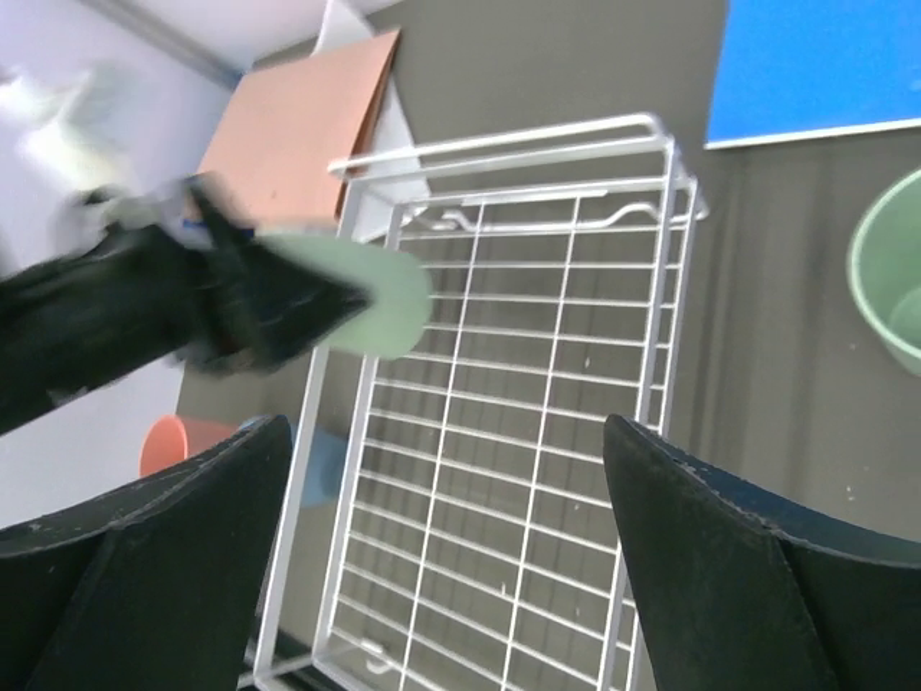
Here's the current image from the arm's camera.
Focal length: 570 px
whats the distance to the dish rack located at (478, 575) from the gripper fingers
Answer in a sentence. Measured at the fingertips, my distance to the dish rack is 33.8 cm.
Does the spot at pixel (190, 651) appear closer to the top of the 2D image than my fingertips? No.
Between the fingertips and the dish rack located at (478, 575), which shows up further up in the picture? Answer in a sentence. In the picture, the fingertips appear further up.
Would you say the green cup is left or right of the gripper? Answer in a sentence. To reach the green cup, the hand has to go right.
